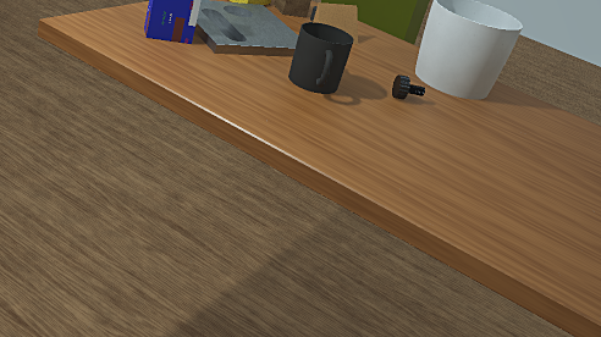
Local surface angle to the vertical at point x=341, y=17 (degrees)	31°
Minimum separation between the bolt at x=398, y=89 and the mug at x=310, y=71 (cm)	9.6 cm
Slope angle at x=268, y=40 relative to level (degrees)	1°
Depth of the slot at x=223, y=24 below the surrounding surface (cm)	1.5 cm
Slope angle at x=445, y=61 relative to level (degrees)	85°
